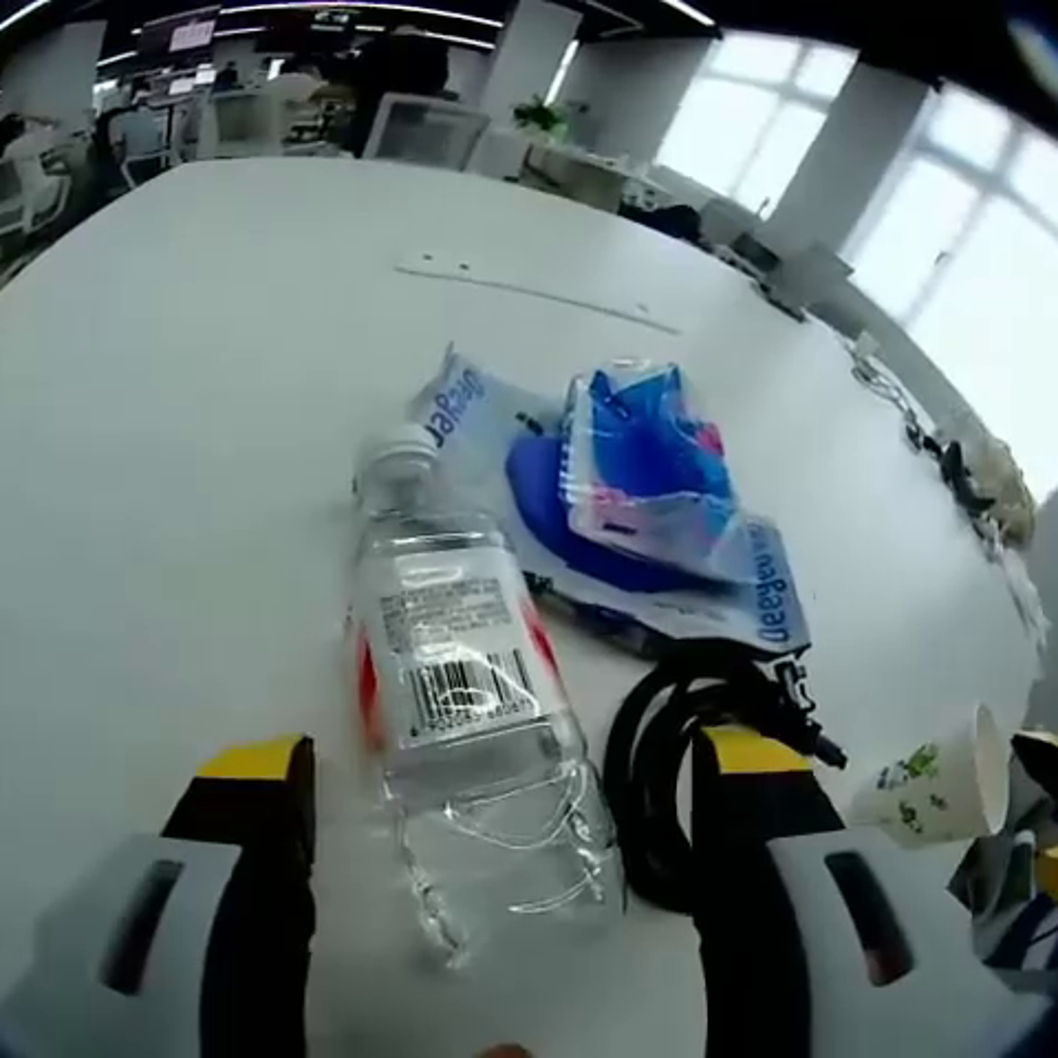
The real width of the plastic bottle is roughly 0.049 meters.
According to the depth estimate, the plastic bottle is 0.134 meters from the camera.
